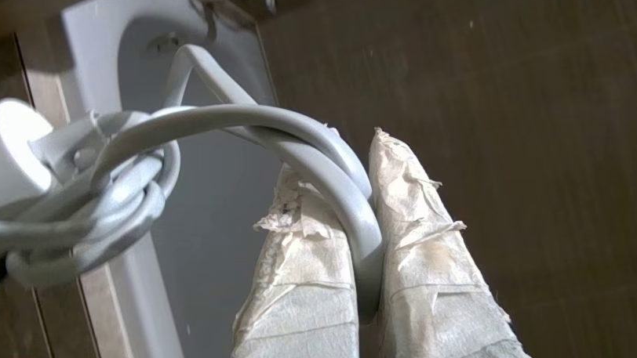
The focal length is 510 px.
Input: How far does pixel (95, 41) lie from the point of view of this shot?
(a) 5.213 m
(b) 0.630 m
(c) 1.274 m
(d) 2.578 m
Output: b
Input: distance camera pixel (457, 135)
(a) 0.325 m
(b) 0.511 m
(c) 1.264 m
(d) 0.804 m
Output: c
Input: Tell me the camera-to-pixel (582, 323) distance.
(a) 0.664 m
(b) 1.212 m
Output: b
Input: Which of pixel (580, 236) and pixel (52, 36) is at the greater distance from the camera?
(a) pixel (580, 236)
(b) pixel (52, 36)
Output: a
